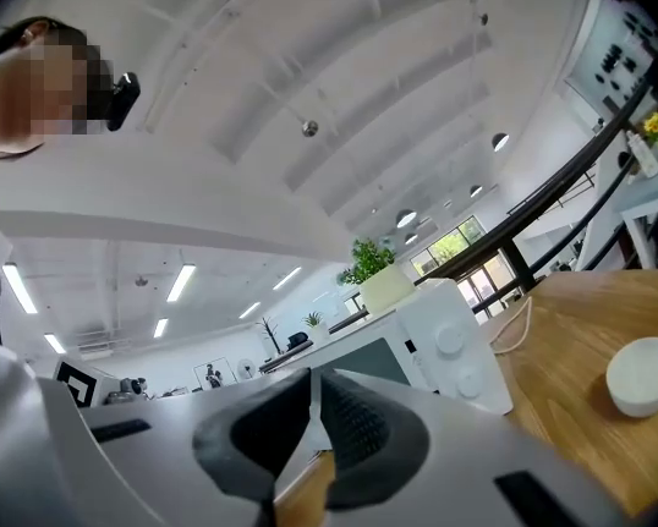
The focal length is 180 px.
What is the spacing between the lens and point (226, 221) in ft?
5.277

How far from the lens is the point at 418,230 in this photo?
18.004 feet

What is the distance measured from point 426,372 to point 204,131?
2.818 meters

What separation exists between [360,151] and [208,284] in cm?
438.6

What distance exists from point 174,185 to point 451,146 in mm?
5750

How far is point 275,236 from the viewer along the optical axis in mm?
2188

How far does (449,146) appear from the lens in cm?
390.4

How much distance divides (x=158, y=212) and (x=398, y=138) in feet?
13.433

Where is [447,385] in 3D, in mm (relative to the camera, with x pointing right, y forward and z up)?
(177, 214, -176)

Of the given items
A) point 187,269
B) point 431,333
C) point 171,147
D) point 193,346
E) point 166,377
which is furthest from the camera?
point 193,346

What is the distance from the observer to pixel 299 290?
226.58 inches

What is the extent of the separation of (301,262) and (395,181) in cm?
319.8

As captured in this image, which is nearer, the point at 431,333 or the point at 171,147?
the point at 431,333

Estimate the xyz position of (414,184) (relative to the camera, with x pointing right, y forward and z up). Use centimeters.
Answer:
(227.9, 458.6, 214.6)

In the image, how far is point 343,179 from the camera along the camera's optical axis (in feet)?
11.905

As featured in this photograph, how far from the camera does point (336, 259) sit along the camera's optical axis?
383.6cm

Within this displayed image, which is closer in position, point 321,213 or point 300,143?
point 300,143

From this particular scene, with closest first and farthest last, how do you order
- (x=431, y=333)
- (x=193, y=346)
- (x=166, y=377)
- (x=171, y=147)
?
(x=431, y=333)
(x=171, y=147)
(x=166, y=377)
(x=193, y=346)

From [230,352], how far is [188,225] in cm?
559.7

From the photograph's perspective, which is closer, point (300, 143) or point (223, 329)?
point (300, 143)

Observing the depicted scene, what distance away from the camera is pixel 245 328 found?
5.735 metres

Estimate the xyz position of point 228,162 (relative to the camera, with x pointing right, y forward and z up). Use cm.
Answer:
(-135.3, 216.9, 141.2)

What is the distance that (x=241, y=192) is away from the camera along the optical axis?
2084 millimetres
